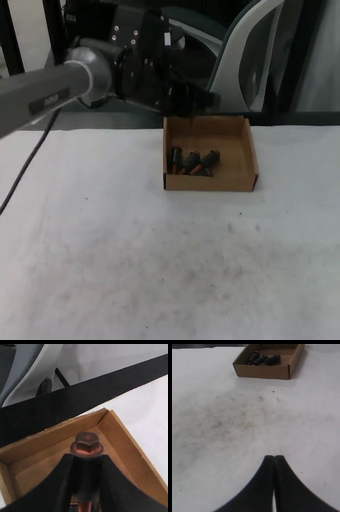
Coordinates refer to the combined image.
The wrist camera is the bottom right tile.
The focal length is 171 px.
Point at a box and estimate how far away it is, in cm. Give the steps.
Position in the image: (264, 372)
Opposite edges: (233, 361), (298, 361)
Size in pixels = 298 - 233 = 65 px
Real size: about 16.4 cm
Depth = focal length * real size / size in pixels = 171 * 16.4 / 65 = 43.1 cm
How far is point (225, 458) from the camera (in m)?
0.29
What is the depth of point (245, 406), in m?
0.37
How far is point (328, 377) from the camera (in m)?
0.40
